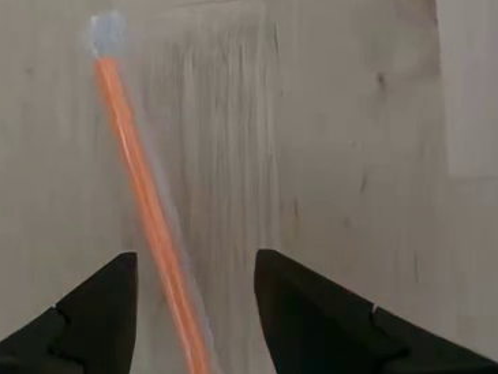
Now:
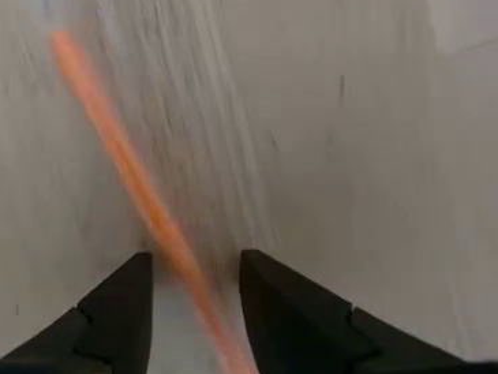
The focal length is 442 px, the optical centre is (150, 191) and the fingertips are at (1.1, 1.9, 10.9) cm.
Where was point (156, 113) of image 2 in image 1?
[208, 164]
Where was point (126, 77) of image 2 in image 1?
[192, 133]
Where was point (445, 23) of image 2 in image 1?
[459, 155]
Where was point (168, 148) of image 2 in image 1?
[211, 191]
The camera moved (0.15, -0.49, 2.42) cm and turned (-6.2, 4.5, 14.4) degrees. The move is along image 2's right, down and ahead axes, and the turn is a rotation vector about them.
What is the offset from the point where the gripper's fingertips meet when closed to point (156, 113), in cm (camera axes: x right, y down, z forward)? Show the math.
Same point in image 1: (208, 164)
Lens distortion: small
Corrected for the turn = (208, 164) rotated by (6.2, -4.5, -14.4) degrees = (159, 107)
Parallax in y = 107 - 113 = -6 px, too small to triangulate
Estimated depth ≈ 10.0 cm
Right of the camera = (x - centre x) * depth / focal length = (156 - 150) * 10.0 / 442 = 0.1 cm
Down from the camera = (y - centre y) * depth / focal length = (113 - 191) * 10.0 / 442 = -1.8 cm
From the fingertips = (right, down, depth) - fingertips = (0.1, -1.8, 10.0) - (1.1, 1.9, 10.9) = (-1.0, -3.7, -0.9) cm
Would closing now pinch that exact spot? no
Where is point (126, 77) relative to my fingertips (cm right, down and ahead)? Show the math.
Same point in image 1: (192, 133)
Lens distortion: small
Corrected for the turn = (192, 133) rotated by (6.2, -4.5, -14.4) degrees = (136, 80)
Parallax in x = 136 - 126 = 10 px
Pixels from centre = 136 - 150 = -14 px
Depth = (focal length * move right - pixels from centre * move ahead) / parallax = (442 * 0.15 - (-14) * 2.42) / 10 = (66.3 - (-33.88)) / 10 = 100.18 / 10 = 10.0 cm
Right of the camera = (x - centre x) * depth / focal length = (126 - 150) * 10.0 / 442 = -0.5 cm
Down from the camera = (y - centre y) * depth / focal length = (77 - 191) * 10.0 / 442 = -2.6 cm
From the fingertips = (right, down, depth) - fingertips = (-0.5, -2.6, 10.0) - (1.1, 1.9, 10.9) = (-1.6, -4.5, -0.9) cm
Would closing now pinch that exact spot? no
